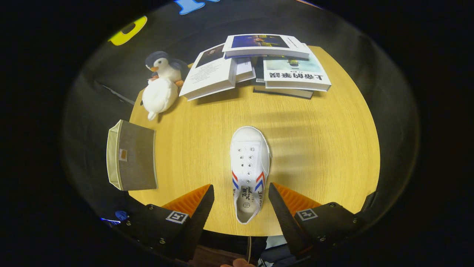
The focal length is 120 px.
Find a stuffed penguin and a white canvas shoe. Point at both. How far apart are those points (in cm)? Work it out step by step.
Stuffed penguin: at (168, 71), depth: about 33.6 cm
White canvas shoe: at (249, 170), depth: about 23.2 cm
Gap in the image plane: about 47.7 cm
Depth gap = 33.6 - 23.2 = 10.4 cm
Distance = sqrt(gap in the image plane^2 + depth gap^2) = sqrt(47.7^2 + 10.4^2) = 48.8 cm
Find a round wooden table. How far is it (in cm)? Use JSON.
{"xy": [319, 148], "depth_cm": 24.6}
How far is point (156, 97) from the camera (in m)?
0.33
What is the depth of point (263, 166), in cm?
23.4
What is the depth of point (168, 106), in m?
0.38
